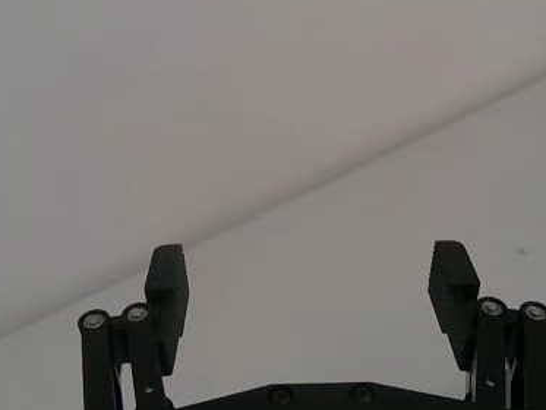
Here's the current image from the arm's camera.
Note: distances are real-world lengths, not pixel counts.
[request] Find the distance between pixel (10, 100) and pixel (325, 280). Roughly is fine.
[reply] I'd say 0.20 m.
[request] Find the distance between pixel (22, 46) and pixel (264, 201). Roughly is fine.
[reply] I'd say 0.20 m.
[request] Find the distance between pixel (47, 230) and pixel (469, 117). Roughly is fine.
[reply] I'd say 0.35 m.
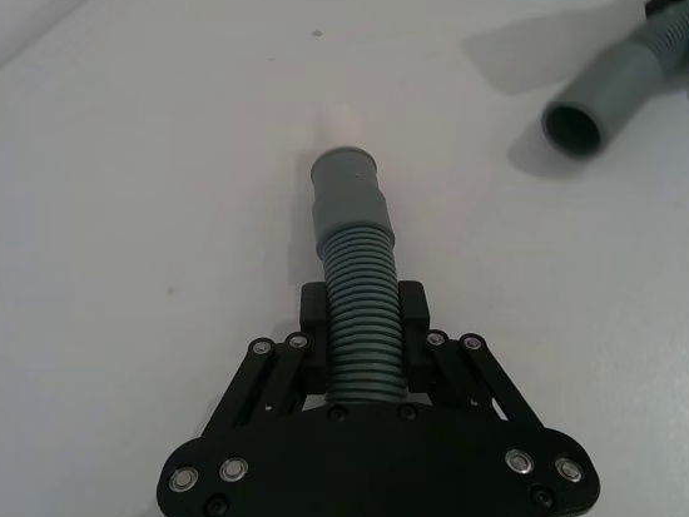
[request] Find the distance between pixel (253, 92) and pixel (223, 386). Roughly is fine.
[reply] I'd say 0.14 m.
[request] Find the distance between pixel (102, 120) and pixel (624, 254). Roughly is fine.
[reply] I'd say 0.22 m.
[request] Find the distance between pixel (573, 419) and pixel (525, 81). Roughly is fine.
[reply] I'd say 0.16 m.
